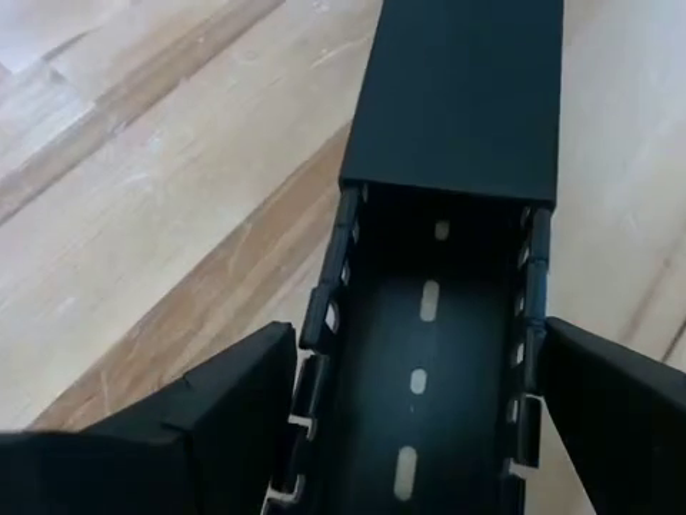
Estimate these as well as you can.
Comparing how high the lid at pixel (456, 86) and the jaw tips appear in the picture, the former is higher.
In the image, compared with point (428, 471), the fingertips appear higher.
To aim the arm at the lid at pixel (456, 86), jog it 0.8 cm to the right and 5.7 cm up.
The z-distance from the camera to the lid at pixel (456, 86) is 11.0 cm.
